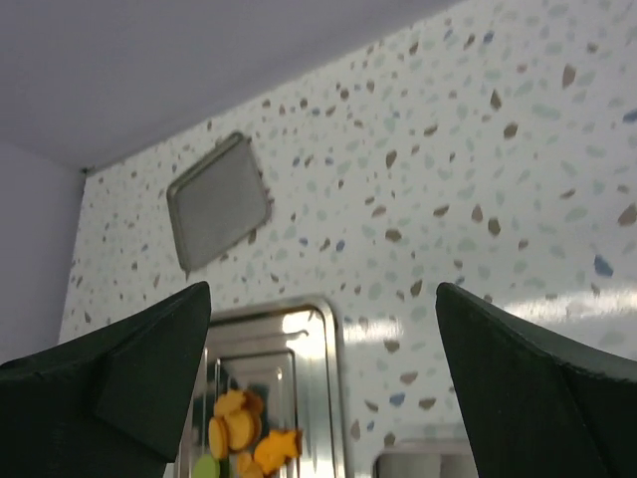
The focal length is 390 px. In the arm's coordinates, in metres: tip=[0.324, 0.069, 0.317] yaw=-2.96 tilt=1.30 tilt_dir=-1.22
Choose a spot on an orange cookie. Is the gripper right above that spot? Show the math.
Orange cookie: pixel (240, 422)
Going straight down, the gripper lands at: (474, 359)
Error right in the image: about -0.285 m
Error up in the image: about -0.065 m
Image right, in the arm's axes = (cos(yaw), sin(yaw)) = (cos(-2.96), sin(-2.96)) = (-0.984, -0.181)
Image up, in the arm's axes = (-sin(yaw), cos(yaw)) = (0.181, -0.984)
Move = error right * image right + error up * image up = -0.285 * (-0.984, -0.181) + (-0.065) * (0.181, -0.984) = (0.269, 0.116) m
Target = tip + move = (0.324, 0.069) + (0.269, 0.116) = (0.593, 0.185) m
Distance to move = sqrt(0.269^2 + 0.116^2) = 0.293 m
Lined up (within 0.02 m)? 0.293 >= 0.02, so no
